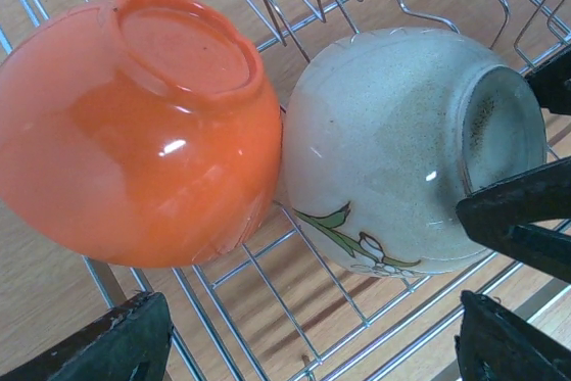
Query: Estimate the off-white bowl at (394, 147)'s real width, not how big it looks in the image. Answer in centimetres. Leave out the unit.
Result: 10.1
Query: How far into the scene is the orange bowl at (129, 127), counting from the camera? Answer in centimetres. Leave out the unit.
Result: 12.3
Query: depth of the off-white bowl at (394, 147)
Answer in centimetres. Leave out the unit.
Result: 13.3
